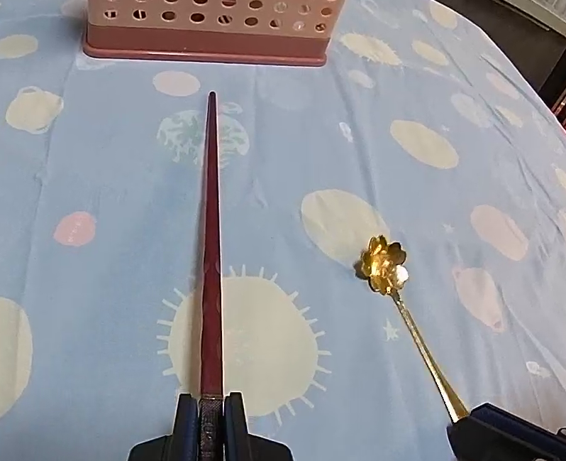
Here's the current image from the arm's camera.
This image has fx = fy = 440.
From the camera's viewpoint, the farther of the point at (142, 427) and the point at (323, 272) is the point at (323, 272).
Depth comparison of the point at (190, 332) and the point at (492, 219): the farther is the point at (492, 219).
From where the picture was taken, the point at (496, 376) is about 19.7 centimeters away.
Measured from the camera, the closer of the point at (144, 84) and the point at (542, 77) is the point at (144, 84).
